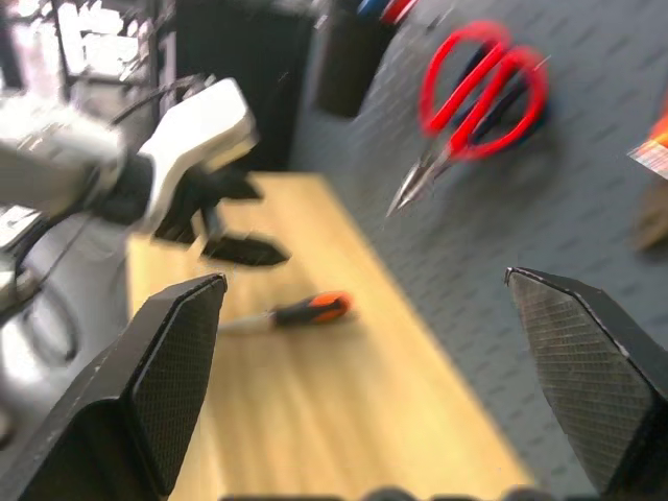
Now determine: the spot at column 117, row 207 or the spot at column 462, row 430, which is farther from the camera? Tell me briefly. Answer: That's the spot at column 462, row 430.
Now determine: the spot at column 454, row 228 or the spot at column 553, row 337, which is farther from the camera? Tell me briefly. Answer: That's the spot at column 454, row 228.
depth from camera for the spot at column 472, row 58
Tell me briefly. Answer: Its depth is about 12.8 inches.
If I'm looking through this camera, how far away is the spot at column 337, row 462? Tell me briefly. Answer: 12.3 inches.
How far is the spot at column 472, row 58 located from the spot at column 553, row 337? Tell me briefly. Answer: That's roughly 11.9 inches.
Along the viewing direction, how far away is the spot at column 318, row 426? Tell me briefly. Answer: 13.1 inches from the camera.
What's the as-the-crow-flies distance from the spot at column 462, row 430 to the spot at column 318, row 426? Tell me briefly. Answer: 4.9 inches
